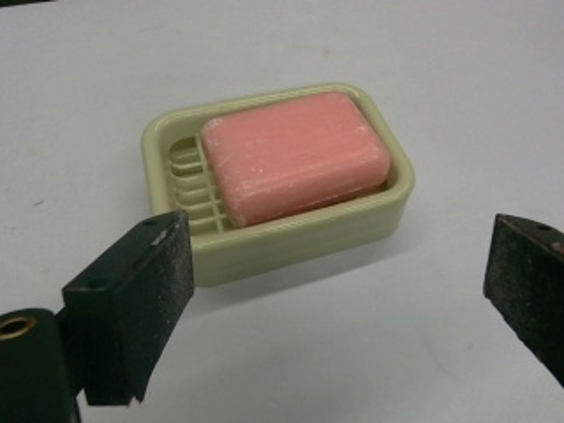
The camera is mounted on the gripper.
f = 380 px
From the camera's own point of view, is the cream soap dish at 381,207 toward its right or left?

Right.

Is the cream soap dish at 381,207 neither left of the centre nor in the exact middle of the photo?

Yes.

